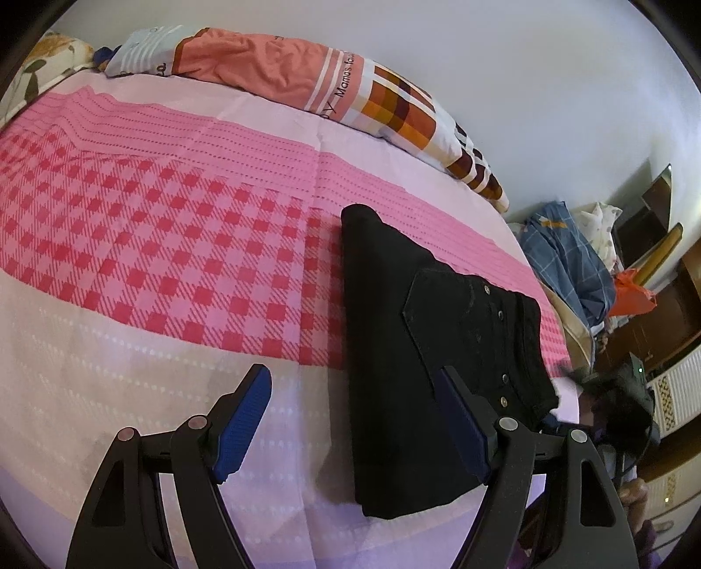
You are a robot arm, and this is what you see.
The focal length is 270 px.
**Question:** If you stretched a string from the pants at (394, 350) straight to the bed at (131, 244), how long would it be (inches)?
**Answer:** Around 7.8 in, point to point.

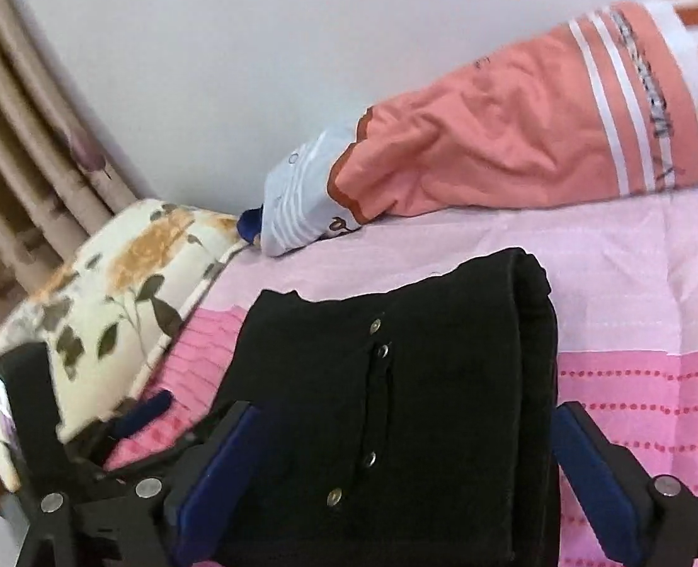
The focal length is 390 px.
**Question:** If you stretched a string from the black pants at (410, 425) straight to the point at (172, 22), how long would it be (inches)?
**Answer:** Around 26.8 in, point to point.

